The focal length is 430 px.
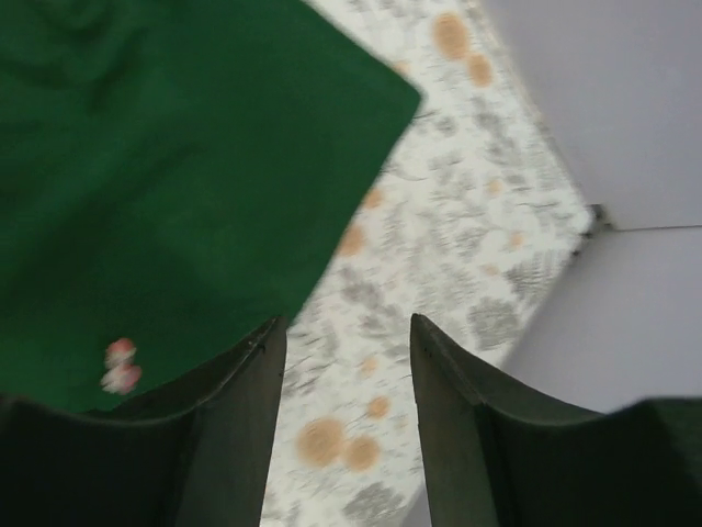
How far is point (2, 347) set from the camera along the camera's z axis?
23.7cm

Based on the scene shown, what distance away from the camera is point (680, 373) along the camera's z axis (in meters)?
0.35

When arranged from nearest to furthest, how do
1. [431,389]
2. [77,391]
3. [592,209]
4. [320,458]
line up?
[431,389] → [77,391] → [320,458] → [592,209]

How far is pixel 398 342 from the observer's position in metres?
0.36

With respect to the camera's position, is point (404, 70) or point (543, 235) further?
point (543, 235)

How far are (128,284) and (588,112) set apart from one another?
0.43m

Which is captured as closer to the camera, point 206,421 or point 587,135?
point 206,421

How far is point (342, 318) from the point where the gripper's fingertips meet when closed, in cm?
19.0

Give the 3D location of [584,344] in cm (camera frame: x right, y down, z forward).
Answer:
(23.0, 7.5, 42.3)

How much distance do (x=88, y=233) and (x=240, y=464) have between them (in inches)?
8.65

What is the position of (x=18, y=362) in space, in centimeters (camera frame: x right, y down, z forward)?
(-18.8, 5.3, 24.0)

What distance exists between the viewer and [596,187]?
470 millimetres

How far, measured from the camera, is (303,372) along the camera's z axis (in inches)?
12.80

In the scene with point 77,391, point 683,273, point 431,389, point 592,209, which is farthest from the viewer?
point 592,209

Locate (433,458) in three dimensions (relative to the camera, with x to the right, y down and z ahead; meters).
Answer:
(0.020, 0.047, 0.105)

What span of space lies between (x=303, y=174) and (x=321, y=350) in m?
0.13

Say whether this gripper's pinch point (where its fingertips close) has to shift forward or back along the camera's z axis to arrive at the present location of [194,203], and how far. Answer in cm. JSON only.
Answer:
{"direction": "forward", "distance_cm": 12.9}

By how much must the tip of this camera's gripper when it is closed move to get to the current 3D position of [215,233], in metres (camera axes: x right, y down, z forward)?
(-0.089, -0.042, 0.136)

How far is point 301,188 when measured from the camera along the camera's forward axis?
0.31 meters

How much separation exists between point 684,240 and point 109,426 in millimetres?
531

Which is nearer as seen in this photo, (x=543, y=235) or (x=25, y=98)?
(x=25, y=98)

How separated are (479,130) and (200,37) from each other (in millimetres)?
246

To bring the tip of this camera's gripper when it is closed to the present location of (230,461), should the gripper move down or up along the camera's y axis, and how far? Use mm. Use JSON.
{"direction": "down", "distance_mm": 18}

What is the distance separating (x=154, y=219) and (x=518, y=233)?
0.33m

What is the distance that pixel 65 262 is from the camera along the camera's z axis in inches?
9.78

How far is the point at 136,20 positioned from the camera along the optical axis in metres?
0.25

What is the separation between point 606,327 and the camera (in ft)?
1.38
